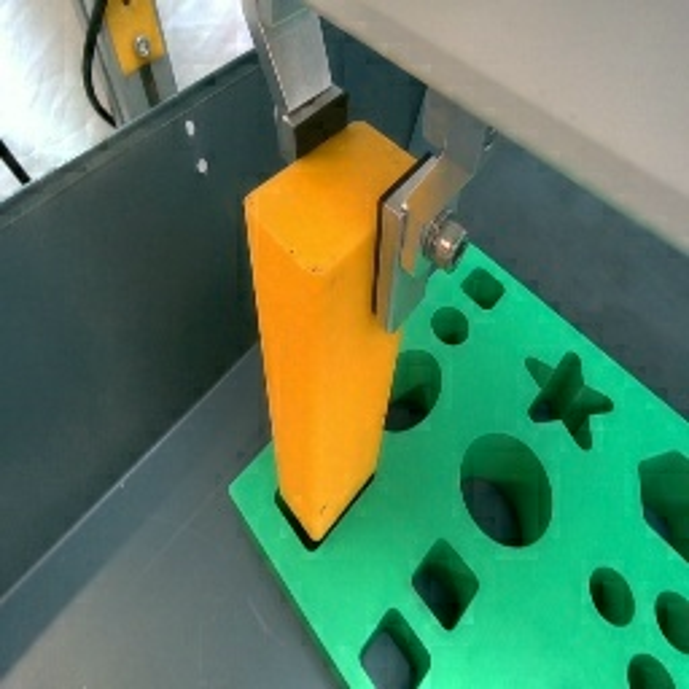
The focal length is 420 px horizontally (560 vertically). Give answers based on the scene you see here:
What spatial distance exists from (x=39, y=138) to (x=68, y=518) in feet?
0.653

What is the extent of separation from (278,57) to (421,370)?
0.682ft

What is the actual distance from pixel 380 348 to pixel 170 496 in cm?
20.0

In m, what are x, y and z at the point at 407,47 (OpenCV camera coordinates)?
(0.014, -0.044, 0.081)

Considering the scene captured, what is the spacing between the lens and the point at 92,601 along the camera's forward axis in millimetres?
257

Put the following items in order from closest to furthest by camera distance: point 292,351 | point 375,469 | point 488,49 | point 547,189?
point 488,49 → point 292,351 → point 375,469 → point 547,189

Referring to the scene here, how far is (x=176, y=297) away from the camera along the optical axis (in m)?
0.287

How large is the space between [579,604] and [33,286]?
0.314 metres

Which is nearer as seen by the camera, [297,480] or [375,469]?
[297,480]

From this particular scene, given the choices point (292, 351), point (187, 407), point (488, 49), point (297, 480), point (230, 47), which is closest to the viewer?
point (488, 49)

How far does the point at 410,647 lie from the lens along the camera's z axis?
0.735 feet

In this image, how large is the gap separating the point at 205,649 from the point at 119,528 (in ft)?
0.282

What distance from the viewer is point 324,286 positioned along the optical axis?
0.365ft

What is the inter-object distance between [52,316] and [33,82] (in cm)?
13.9

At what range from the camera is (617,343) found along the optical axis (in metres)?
0.328

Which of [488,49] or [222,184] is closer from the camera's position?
[488,49]

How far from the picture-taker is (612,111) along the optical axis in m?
0.061

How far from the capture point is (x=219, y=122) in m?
0.275

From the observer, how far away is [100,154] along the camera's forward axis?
23.3 centimetres

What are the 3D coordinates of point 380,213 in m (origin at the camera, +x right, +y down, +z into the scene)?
(0.012, -0.026, 0.112)

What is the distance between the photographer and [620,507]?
236mm

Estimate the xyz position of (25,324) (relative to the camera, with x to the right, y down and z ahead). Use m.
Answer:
(-0.170, -0.008, 0.227)

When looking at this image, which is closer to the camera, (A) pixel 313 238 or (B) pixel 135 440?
(A) pixel 313 238
